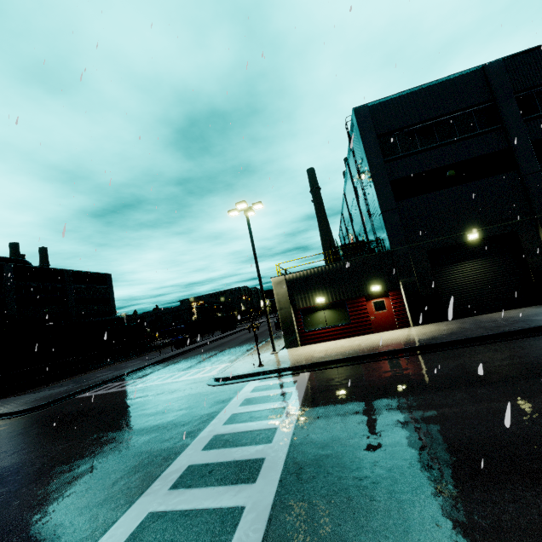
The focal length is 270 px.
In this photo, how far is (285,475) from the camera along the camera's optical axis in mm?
5172

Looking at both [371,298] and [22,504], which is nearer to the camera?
[22,504]

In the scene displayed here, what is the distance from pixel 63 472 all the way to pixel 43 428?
6.91 meters

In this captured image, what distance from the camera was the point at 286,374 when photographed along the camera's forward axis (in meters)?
12.4

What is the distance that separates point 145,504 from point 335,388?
6313mm

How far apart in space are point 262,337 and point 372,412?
2615 cm

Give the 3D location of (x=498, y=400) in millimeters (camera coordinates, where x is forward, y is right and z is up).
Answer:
(6299, 5248, -3022)

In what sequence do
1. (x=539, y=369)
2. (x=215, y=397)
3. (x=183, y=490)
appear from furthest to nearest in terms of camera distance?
(x=215, y=397)
(x=539, y=369)
(x=183, y=490)

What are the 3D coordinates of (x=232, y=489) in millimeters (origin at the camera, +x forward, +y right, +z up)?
(5070, -724, -4101)

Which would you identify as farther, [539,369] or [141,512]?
[539,369]

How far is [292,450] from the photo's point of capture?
5997mm

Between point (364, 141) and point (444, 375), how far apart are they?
15381 mm

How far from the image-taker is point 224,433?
25.0 ft

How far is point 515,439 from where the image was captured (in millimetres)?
4847

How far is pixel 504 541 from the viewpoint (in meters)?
3.12

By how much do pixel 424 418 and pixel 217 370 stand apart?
13379mm

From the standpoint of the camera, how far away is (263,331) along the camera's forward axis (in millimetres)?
41098

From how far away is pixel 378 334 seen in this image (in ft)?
54.3

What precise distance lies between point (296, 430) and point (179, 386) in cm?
1006

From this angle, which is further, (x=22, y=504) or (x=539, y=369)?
(x=539, y=369)

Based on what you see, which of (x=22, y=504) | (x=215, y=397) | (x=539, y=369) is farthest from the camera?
(x=215, y=397)

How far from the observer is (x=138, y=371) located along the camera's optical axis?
79.1ft

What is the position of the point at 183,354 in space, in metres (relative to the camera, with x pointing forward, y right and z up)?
(31.47, -10.11, -9.71)
